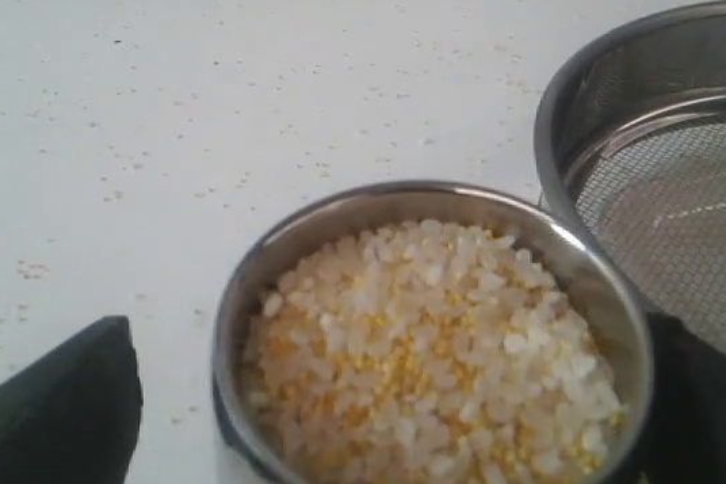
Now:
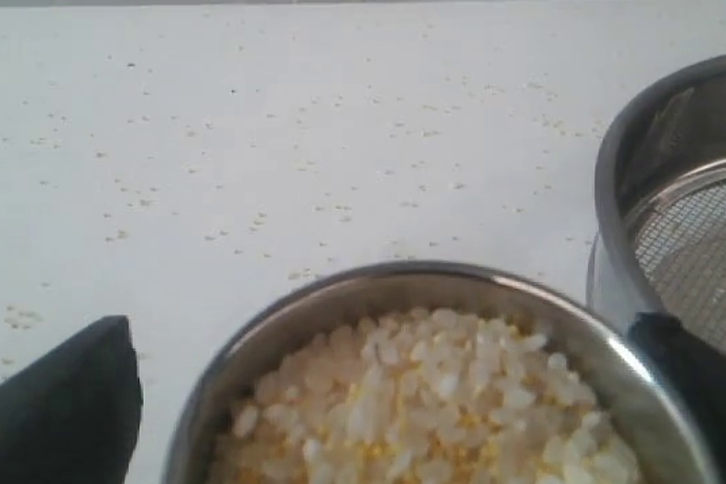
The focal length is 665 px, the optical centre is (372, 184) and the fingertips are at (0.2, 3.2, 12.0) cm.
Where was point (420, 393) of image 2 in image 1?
[412, 281]
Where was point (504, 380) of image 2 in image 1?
[480, 269]
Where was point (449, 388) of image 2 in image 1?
[435, 276]
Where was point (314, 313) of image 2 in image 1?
[324, 225]
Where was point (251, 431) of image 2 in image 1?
[277, 312]
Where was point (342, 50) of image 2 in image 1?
[319, 21]
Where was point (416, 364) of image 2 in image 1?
[408, 260]
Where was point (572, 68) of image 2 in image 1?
[533, 31]
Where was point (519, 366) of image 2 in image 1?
[492, 259]
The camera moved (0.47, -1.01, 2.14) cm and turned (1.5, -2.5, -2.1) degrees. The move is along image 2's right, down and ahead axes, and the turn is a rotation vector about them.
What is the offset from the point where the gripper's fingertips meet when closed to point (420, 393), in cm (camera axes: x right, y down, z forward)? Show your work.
Match in image 1: (412, 281)
Lens distortion: small
Without the rotation = (412, 281) rotated by (-1.5, 2.5, 2.1) degrees = (438, 301)
Parallax in y = 301 − 393 = -92 px
Pixels from centre = 301 − 184 = 117 px
Depth = (focal length × move down − pixels from centre × move ahead) ÷ parallax = (665 × (-1.01) − 117 × 2.14) ÷ (-92) = (-671.65 − 250.38) ÷ (-92) = -922.03 ÷ (-92) = 10.0 cm
Right of the camera = (x − centre x) × depth ÷ focal length = (420 − 372) × 10.0 ÷ 665 = 0.7 cm
Down from the camera = (y − centre y) × depth ÷ focal length = (393 − 184) × 10.0 ÷ 665 = 3.1 cm
From the fingertips = (right, down, depth) − fingertips = (0.7, 3.1, 10.0) − (0.2, 3.2, 12.0) = (0.5, -0.1, -2.0) cm
Is that point where the fingertips would close? yes
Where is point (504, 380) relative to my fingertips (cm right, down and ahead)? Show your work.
Match in image 1: (480, 269)
Lens distortion: small
Without the rotation = (480, 269) rotated by (-1.5, 2.5, 2.1) degrees = (507, 292)
Parallax in y = 292 − 380 = -88 px
Pixels from centre = 292 − 184 = 108 px
Depth = (focal length × move down − pixels from centre × move ahead) ÷ parallax = (665 × (-1.01) − 108 × 2.14) ÷ (-88) = (-671.65 − 231.12) ÷ (-88) = -902.77 ÷ (-88) = 10.3 cm
Right of the camera = (x − centre x) × depth ÷ focal length = (504 − 372) × 10.3 ÷ 665 = 2.0 cm
Down from the camera = (y − centre y) × depth ÷ focal length = (380 − 184) × 10.3 ÷ 665 = 3.0 cm
From the fingertips = (right, down, depth) − fingertips = (2.0, 3.0, 10.3) − (0.2, 3.2, 12.0) = (1.8, -0.2, -1.7) cm
Is that point where the fingertips would close? yes
